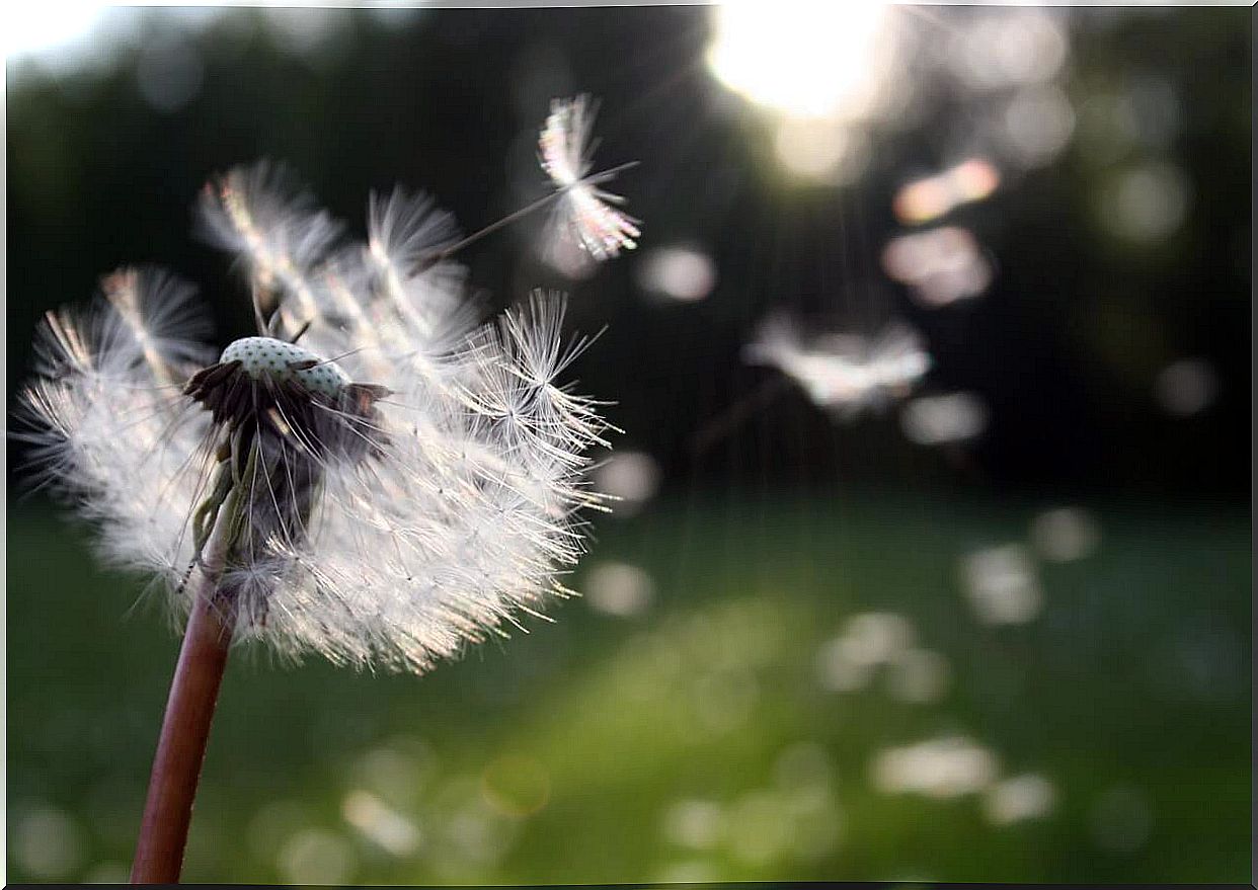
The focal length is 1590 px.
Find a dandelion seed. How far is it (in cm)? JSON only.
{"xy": [843, 365], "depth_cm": 12.8}
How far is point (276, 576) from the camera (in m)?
0.069
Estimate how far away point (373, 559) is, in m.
0.075
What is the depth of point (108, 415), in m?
0.079
